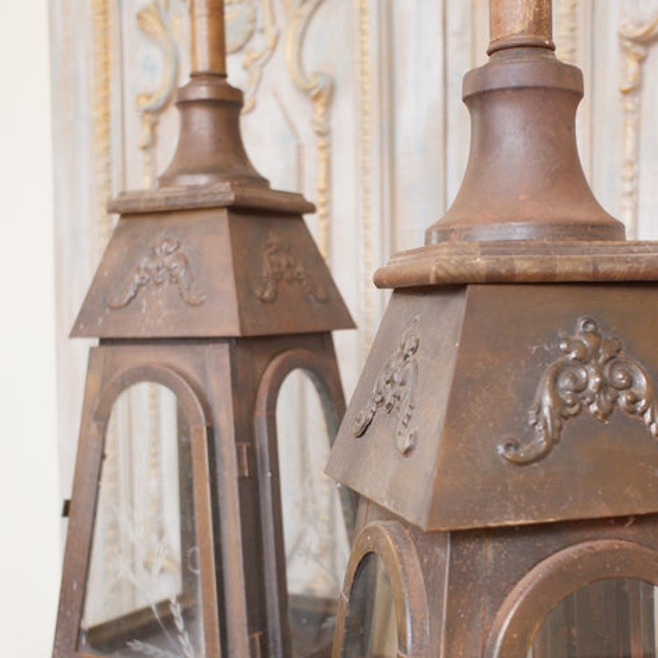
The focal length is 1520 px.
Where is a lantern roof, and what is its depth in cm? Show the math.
Position in the image: (209, 236)
Endpoints: (207, 16), (209, 336)
Apparent size = √((209 − 207)² + (336 − 16)²) = 320 px
Physical size ≈ 22.8 cm
Depth = focal length × physical size ÷ apparent size = 1520 × 22.8 ÷ 320 = 108.3 cm
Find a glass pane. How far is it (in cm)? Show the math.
Position in the image: (310, 515)
Endpoints: (299, 370), (315, 648)
Apparent size = √((315 − 299)² + (648 − 370)²) = 278 px
Physical size ≈ 20.7 cm
Depth = focal length × physical size ÷ apparent size = 1520 × 20.7 ÷ 278 = 113.2 cm
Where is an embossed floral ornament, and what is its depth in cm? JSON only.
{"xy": [600, 395], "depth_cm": 79.5}
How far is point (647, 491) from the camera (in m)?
0.790
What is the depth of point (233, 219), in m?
1.069
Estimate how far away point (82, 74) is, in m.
1.458
